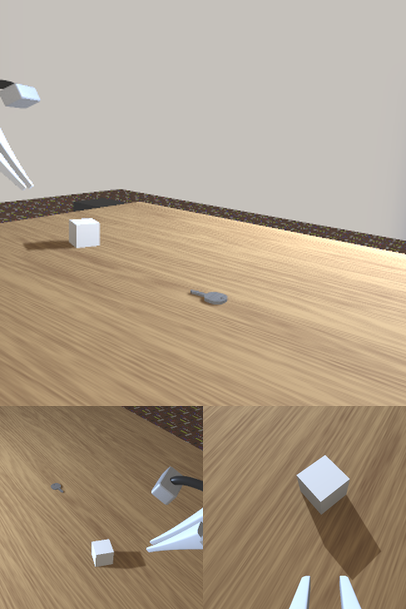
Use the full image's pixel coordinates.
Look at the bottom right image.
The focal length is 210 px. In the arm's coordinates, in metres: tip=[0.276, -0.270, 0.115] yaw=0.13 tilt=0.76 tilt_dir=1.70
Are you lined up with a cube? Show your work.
Cube: at (323, 484)
Where the gripper would land if lowered straight down: (324, 583)
Offset right in the image ≈ -0.002 m
Offset up in the image ≈ 0.084 m
Image right, in the arm's axes = (cos(yaw), sin(yaw)) = (cos(0.13), sin(0.13)) = (0.992, 0.130)
Image up, in the arm's axes = (-sin(yaw), cos(yaw)) = (-0.130, 0.992)
Move = offset right × image right + offset up × image up = -0.002 × (0.992, 0.130) + 0.084 × (-0.130, 0.992) = (-0.013, 0.083) m
Target = tip + move = (0.276, -0.270) + (-0.013, 0.083) = (0.263, -0.187) m
Length of the move = √((-0.013)² + 0.083²) = 0.084 m
Lined up (within 0.02 m)? 0.084 ≥ 0.02, so no
